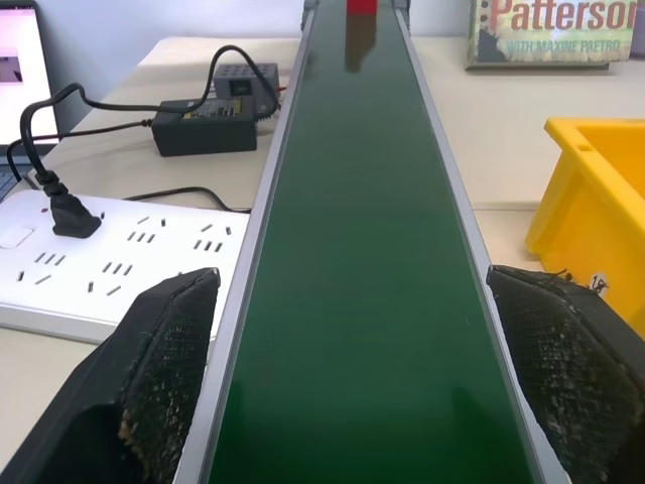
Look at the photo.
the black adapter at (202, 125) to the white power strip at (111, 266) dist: 16.7 centimeters
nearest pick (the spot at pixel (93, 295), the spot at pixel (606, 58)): the spot at pixel (93, 295)
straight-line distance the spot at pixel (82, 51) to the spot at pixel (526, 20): 65.4 centimeters
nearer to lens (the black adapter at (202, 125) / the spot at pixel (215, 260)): the spot at pixel (215, 260)
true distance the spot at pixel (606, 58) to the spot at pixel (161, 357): 56.7 centimeters
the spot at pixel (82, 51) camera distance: 63.7 centimeters
